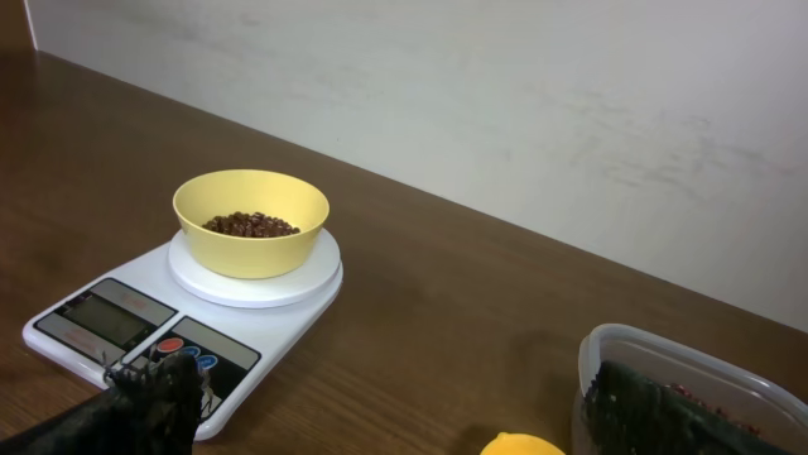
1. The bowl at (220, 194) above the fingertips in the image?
yes
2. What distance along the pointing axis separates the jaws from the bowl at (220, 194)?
10.7 in
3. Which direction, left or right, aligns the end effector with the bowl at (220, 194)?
left
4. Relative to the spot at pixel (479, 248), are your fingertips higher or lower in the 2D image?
lower
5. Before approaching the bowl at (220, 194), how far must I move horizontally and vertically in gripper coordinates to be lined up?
6.4 in left / 2.1 in down
